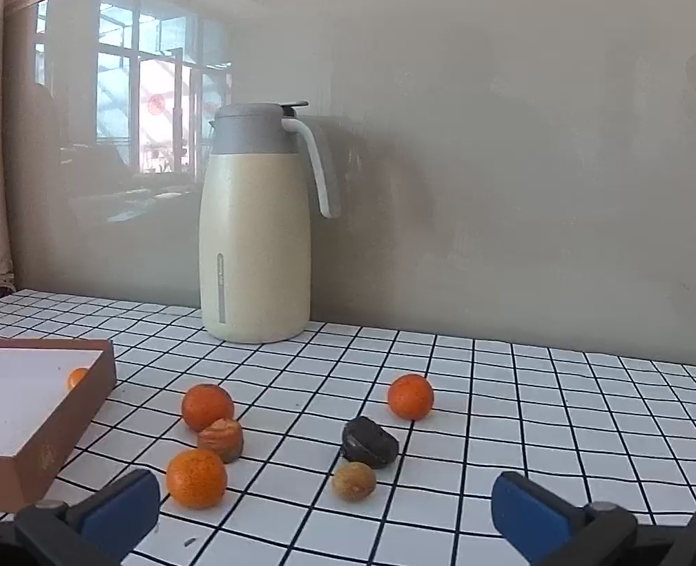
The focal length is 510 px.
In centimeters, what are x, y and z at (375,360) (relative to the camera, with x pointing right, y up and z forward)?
(3.0, -8.3, 55.2)

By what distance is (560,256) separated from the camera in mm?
609

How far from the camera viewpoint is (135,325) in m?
0.637

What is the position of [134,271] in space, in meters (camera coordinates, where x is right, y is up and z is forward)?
(-0.335, 0.024, 0.769)

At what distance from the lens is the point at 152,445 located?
36.7 cm

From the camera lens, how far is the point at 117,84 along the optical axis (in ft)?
2.337

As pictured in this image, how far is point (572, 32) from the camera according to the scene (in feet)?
1.791

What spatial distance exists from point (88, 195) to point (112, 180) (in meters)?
0.059

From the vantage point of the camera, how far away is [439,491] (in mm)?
328

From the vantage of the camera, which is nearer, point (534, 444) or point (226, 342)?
point (534, 444)

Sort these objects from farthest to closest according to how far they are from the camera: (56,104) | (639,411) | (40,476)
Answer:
(56,104), (639,411), (40,476)

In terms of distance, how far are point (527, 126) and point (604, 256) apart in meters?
0.185

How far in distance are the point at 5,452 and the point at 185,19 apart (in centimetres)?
62.1

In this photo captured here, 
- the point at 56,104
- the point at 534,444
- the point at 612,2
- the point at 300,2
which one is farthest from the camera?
the point at 56,104

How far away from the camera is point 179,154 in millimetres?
711

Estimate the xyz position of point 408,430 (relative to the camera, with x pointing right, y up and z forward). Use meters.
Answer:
(0.050, -0.119, 0.407)

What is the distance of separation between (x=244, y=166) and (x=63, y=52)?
491 millimetres

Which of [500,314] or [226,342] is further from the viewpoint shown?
[500,314]

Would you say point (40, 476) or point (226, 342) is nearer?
point (40, 476)

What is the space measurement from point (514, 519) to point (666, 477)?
321 millimetres

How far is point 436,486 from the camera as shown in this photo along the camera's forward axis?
1.100 ft

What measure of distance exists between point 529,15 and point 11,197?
899 mm

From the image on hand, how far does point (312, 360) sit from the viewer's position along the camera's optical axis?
54.6 centimetres
